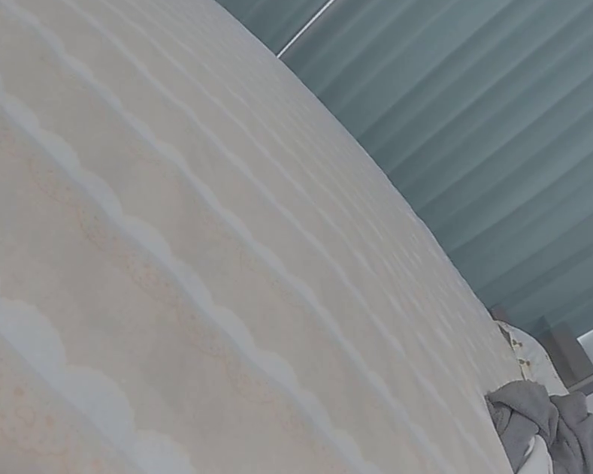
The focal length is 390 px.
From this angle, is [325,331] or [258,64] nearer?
[325,331]

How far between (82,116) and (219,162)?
10.7cm

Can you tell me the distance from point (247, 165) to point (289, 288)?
4.87 inches

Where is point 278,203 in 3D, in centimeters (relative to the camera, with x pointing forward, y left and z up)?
(31.3, 1.4, 2.6)

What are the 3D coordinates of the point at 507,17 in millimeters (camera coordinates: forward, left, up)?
(1264, -745, 773)

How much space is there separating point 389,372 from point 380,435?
7.2 centimetres

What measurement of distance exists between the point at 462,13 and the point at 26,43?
4.844 ft

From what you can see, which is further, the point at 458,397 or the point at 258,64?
the point at 258,64

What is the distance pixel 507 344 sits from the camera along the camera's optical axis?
48.45 inches

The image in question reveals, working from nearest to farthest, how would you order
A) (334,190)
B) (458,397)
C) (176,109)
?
1. (176,109)
2. (458,397)
3. (334,190)

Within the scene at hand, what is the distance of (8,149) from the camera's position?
13.1 centimetres

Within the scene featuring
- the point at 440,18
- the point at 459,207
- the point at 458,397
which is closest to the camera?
the point at 458,397

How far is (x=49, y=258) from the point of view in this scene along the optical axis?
0.115 meters

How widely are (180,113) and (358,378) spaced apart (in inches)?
8.87

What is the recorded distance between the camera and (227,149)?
1.000 feet

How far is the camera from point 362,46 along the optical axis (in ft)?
4.562

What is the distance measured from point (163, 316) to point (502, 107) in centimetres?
155.6

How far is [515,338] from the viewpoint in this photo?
50.28 inches

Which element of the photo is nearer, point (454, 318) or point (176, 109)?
point (176, 109)

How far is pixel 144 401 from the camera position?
0.109m

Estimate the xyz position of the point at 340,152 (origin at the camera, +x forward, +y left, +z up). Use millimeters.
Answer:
(751, -82, 157)

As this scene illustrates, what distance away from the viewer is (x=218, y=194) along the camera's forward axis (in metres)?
0.243

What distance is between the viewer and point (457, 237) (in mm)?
1584
